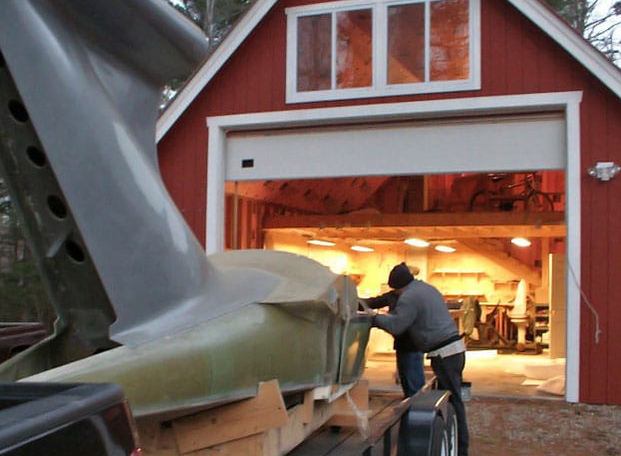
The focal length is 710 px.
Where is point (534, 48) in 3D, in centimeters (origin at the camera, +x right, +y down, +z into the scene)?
(342, -274, 1102)

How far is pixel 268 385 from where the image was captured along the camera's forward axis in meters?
3.83

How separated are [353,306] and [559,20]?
726cm

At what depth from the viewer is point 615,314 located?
10.4 meters

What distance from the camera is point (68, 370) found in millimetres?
2820

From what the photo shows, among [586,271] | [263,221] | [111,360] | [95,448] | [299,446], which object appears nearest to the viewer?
[95,448]

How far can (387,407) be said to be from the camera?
620cm

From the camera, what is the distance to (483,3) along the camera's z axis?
36.9ft

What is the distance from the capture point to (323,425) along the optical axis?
18.5 feet

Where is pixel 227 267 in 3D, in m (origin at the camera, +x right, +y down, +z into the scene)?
(-0.55, 0.26, 4.69)

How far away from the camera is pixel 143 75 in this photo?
3.86 meters

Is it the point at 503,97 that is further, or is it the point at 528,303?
the point at 528,303

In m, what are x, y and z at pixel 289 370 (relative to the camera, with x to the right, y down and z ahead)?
(-0.12, 0.84, 4.17)

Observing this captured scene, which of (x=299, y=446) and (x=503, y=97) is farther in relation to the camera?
(x=503, y=97)

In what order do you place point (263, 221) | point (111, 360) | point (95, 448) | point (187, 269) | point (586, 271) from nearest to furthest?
point (95, 448), point (111, 360), point (187, 269), point (586, 271), point (263, 221)

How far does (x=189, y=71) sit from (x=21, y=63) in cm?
112

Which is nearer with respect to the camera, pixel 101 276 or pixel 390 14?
pixel 101 276

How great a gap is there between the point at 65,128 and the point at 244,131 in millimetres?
9344

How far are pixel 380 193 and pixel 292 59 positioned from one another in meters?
6.65

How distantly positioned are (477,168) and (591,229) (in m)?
1.91

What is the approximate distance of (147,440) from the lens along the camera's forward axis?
12.4 ft

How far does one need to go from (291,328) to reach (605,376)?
7777mm

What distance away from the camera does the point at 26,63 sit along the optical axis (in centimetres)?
320
